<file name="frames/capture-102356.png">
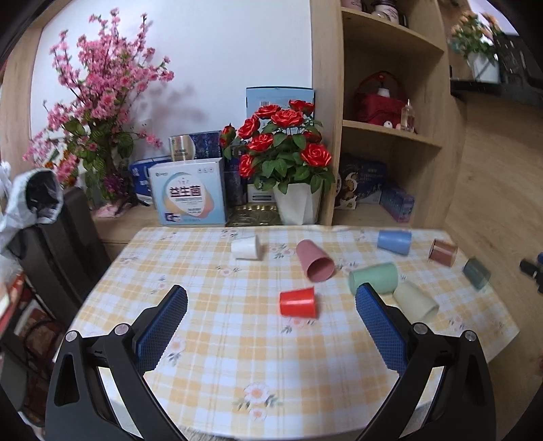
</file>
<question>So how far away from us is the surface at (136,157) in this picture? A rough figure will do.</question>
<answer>about 899 mm</answer>
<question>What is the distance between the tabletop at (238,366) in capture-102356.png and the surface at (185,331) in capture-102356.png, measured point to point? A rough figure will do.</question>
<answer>about 127 mm</answer>
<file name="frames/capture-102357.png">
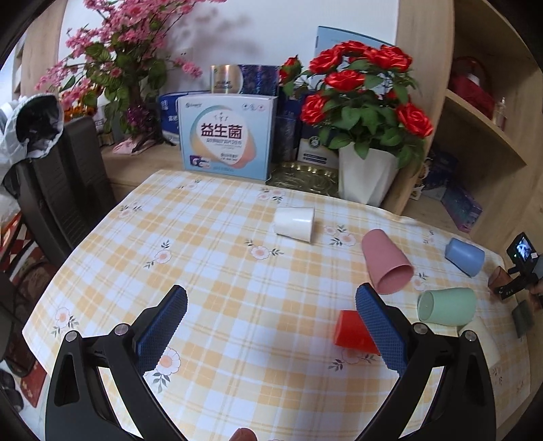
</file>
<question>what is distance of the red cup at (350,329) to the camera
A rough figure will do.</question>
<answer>about 209 mm</answer>
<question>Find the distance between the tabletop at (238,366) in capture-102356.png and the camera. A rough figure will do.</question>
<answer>about 290 mm</answer>
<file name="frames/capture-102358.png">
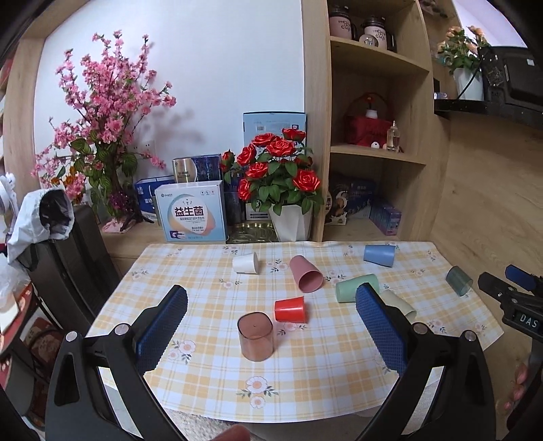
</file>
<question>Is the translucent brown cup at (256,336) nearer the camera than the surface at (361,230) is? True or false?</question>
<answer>true</answer>
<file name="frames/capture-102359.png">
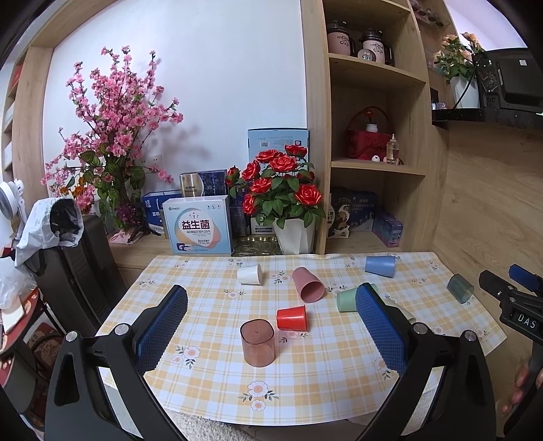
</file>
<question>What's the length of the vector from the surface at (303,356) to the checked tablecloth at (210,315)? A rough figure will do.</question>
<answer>about 261 mm</answer>
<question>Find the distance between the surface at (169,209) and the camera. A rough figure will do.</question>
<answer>about 783 mm</answer>
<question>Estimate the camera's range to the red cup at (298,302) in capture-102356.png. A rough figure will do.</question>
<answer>about 359 mm</answer>
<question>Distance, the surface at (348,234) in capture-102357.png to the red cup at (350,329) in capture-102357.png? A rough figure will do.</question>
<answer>about 232 mm</answer>
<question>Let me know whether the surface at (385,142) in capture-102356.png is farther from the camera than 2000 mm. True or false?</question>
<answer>false</answer>
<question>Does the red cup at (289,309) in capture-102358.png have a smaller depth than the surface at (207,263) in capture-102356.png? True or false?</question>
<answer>true</answer>
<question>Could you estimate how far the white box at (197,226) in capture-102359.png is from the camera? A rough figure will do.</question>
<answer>about 810 mm</answer>
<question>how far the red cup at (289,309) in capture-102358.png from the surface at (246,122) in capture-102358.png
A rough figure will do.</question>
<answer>about 746 mm</answer>
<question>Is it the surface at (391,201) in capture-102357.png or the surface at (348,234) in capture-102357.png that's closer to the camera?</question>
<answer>the surface at (348,234) in capture-102357.png</answer>
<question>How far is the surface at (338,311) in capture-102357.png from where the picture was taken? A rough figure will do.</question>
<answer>about 276 mm</answer>
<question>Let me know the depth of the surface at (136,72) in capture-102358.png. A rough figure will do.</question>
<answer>about 696 mm</answer>
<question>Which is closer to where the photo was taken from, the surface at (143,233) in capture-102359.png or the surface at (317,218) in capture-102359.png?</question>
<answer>the surface at (317,218) in capture-102359.png</answer>
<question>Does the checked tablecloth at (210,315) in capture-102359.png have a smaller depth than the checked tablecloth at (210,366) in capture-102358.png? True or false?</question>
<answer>false</answer>
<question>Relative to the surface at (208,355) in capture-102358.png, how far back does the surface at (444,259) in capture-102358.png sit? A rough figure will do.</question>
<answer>about 258 mm</answer>
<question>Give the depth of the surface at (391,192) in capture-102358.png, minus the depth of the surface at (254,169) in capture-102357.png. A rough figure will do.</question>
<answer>308 mm</answer>
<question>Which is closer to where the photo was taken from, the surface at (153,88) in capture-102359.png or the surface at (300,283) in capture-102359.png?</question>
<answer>the surface at (300,283) in capture-102359.png</answer>
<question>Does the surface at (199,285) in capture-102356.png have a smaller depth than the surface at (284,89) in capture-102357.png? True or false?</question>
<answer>false</answer>
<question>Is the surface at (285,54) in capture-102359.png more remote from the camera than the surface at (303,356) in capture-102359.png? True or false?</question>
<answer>true</answer>
